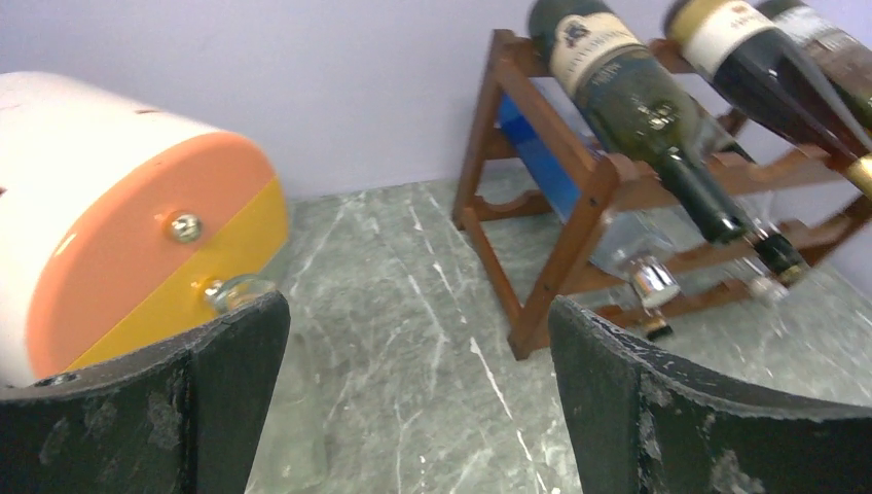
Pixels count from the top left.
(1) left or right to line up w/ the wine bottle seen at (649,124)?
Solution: My answer: right.
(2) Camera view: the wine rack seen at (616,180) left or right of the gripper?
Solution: Right, judging by the image.
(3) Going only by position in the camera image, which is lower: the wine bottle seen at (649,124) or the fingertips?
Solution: In the camera image, the fingertips appear lower than the wine bottle seen at (649,124).
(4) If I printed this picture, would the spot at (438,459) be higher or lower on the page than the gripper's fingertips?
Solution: The spot at (438,459) is lower in the picture.
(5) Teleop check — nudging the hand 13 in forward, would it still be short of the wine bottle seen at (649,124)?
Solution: no
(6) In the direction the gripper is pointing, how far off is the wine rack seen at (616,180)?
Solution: Close to 15 cm.
